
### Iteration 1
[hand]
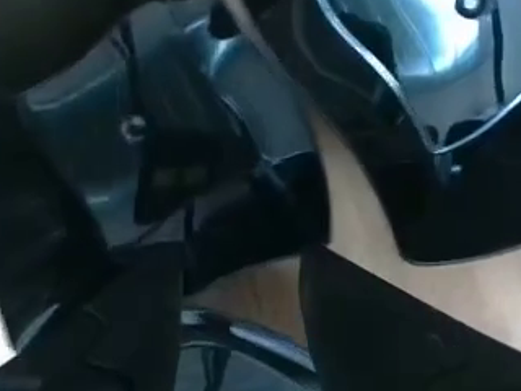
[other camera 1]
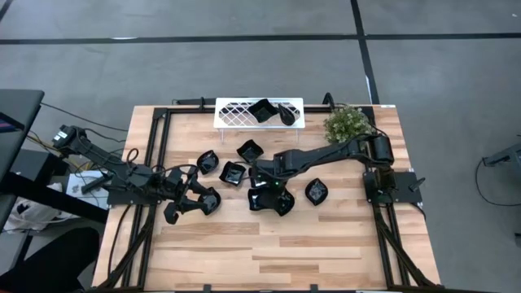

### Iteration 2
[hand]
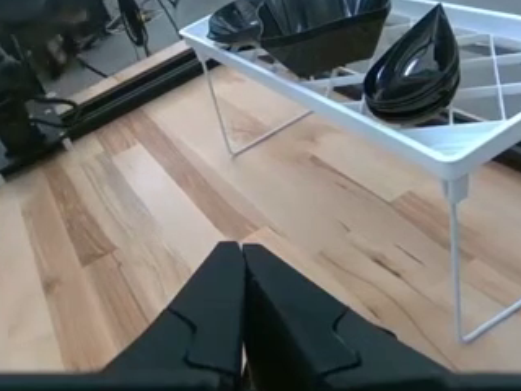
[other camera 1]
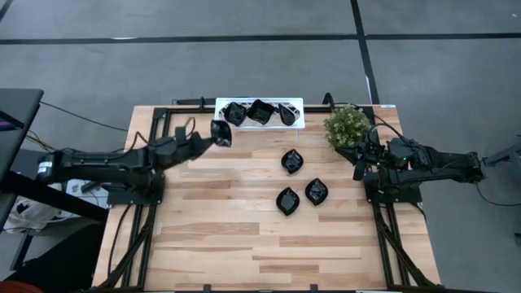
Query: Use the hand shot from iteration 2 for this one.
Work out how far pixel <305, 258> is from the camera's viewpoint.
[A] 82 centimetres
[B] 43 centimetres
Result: B
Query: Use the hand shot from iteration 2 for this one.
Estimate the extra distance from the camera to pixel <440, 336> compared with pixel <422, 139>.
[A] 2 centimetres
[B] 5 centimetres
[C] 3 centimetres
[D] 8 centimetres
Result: D
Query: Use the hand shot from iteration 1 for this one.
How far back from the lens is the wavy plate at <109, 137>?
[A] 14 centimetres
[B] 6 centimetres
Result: A
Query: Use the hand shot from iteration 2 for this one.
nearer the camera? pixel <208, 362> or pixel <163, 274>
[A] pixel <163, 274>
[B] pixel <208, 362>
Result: B
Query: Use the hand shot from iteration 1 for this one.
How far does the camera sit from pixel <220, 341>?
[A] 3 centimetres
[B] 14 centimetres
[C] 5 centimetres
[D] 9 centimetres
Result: B
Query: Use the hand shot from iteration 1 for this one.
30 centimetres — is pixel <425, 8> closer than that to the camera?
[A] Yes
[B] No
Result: A
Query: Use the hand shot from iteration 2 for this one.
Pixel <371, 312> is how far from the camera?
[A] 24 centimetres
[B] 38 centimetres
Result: B
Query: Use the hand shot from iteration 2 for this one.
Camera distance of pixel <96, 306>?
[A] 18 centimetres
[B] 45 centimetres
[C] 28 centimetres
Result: B
